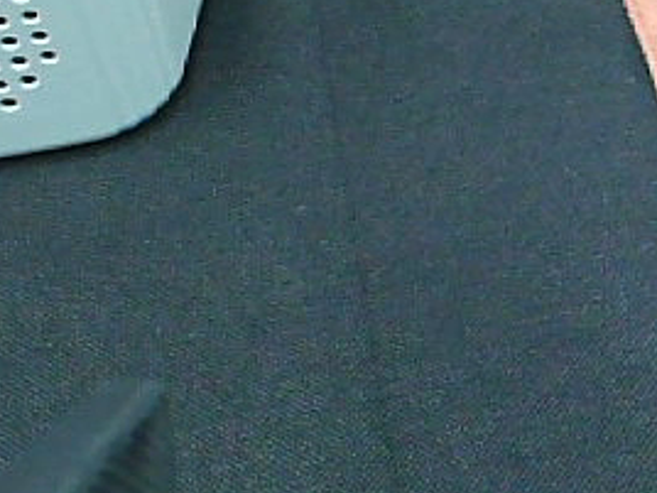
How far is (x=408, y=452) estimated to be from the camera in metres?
0.380

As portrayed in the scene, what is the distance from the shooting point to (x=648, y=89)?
0.456 meters

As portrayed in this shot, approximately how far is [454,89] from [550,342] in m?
0.119

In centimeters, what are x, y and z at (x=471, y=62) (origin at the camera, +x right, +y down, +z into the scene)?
(5.7, -7.3, 47.5)

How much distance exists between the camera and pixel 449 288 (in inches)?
16.32

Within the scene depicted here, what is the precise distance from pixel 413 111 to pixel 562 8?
0.269 feet

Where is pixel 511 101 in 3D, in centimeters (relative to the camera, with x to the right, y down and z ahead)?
(7.0, -5.6, 46.1)

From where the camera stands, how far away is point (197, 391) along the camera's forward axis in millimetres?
403

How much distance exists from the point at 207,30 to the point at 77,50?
85mm

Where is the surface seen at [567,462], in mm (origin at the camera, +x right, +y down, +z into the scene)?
(73, 66, 372)

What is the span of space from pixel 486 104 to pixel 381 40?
2.20 inches

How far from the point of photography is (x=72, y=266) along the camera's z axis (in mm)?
440

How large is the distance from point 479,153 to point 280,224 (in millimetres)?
78

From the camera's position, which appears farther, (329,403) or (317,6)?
(317,6)

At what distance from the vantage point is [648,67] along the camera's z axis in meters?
0.462

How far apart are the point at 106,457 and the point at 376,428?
0.288m

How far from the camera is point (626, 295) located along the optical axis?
40.4 cm

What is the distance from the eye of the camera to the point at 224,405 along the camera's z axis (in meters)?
0.399

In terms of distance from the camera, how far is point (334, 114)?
468 mm
